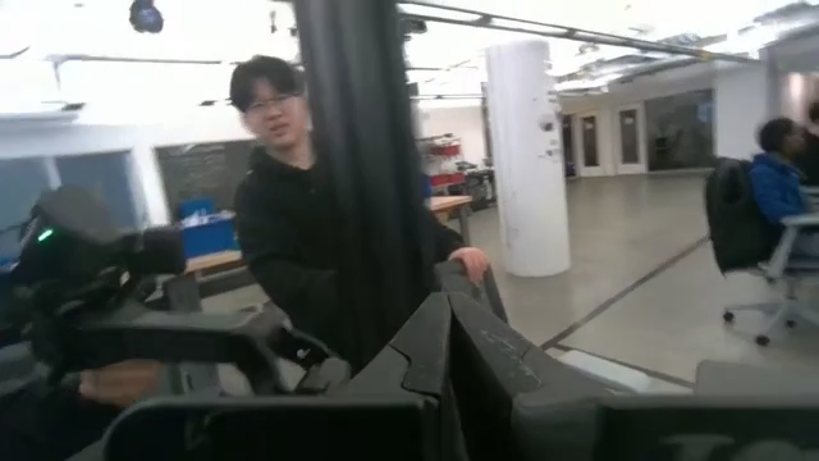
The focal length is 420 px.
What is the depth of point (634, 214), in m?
5.148
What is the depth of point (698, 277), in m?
3.376
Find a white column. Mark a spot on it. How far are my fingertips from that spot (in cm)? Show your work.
Where the fingertips would meet: at (450, 306), depth ≈ 11.0 cm
White column: at (527, 154), depth ≈ 367.7 cm
Forward = object depth - fingertip depth = 367.7 - 11.0 = 356.7 cm
Right of the fingertips ≈ 101.6 cm
Down from the fingertips ≈ -72.9 cm
Distance = sqrt(forward^2 + right^2 + down^2) = sqrt(356.7^2 + 101.6^2 + (-72.9)^2) = 378.0 cm
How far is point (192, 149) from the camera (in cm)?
410.7
